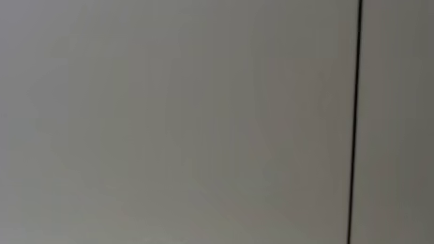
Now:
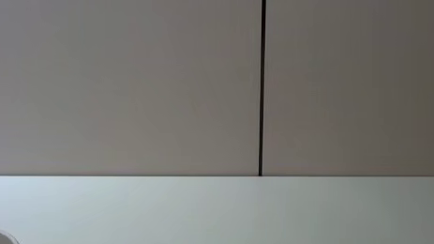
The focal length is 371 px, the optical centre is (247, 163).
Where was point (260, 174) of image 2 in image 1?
out of view
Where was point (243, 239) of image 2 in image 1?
out of view
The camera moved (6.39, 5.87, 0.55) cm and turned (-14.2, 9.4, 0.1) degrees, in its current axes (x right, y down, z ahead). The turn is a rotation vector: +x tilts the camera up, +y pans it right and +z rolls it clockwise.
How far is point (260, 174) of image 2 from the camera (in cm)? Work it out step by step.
Same point in image 1: out of view, so can't triangulate
Depth by eye ≈ 48.2 cm
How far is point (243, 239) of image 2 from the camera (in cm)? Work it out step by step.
Same point in image 1: out of view, so can't triangulate
Depth by eye ≈ 40.2 cm
